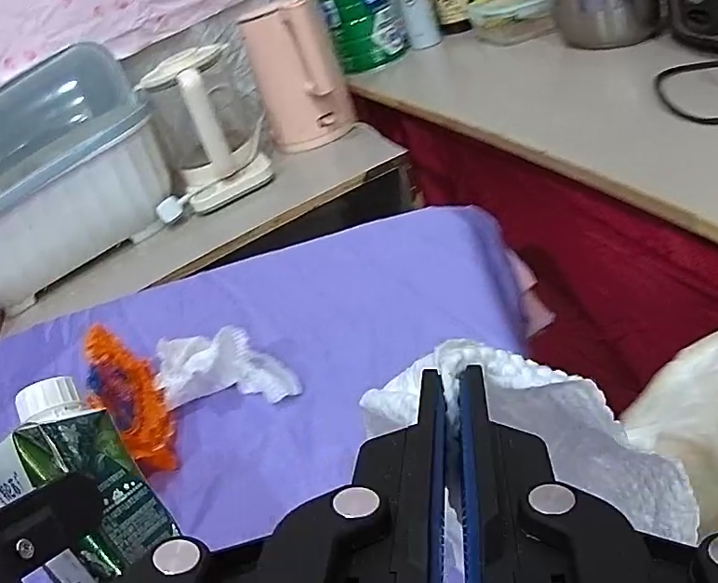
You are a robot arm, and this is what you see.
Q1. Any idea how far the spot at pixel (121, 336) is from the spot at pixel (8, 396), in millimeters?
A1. Roughly 169 mm in a straight line.

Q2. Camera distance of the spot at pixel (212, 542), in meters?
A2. Roughly 0.356 m from the viewpoint.

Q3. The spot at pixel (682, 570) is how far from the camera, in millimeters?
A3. The camera is 65 mm from the spot at pixel (682, 570).

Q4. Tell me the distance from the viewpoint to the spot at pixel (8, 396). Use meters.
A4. Estimated at 0.572 m.

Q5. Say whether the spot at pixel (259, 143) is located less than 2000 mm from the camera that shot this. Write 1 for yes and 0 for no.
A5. 1

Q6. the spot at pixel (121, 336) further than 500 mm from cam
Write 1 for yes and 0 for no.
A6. 1

